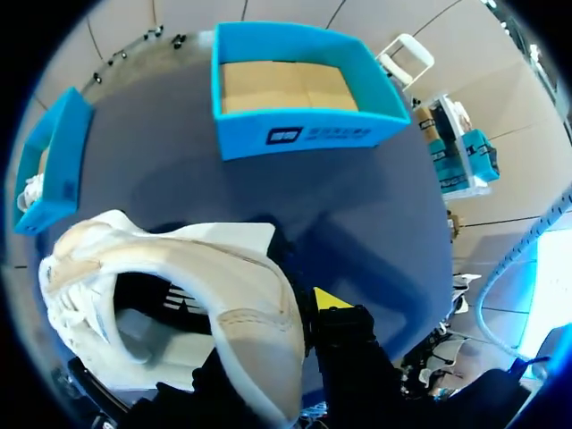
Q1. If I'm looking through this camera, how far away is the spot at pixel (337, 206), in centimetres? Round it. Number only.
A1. 39

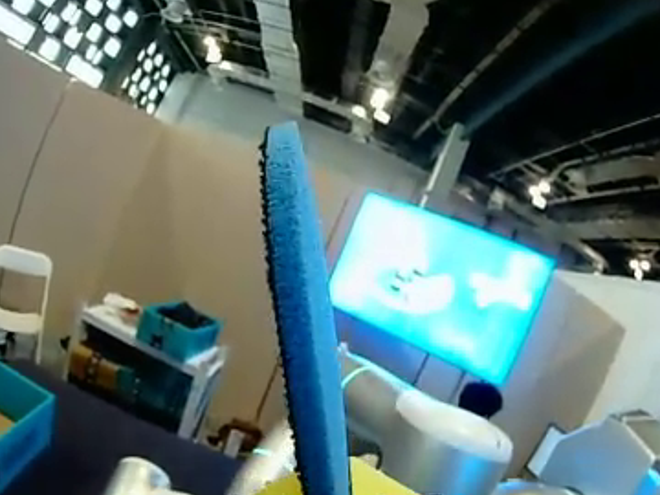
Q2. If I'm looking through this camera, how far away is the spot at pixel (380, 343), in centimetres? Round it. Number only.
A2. 210

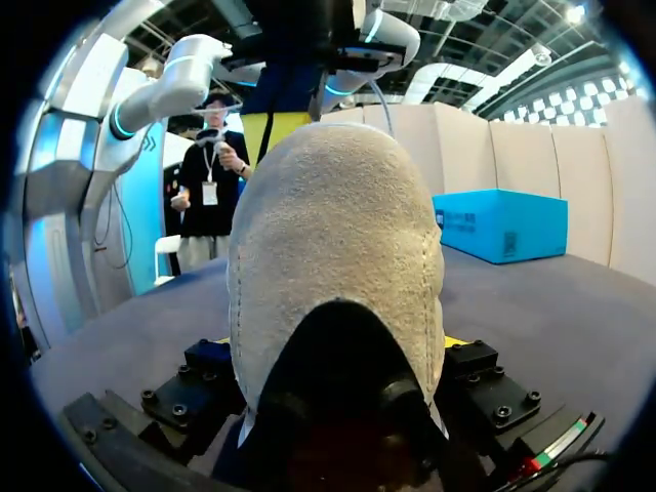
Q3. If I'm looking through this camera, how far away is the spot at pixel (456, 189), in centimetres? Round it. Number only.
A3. 167

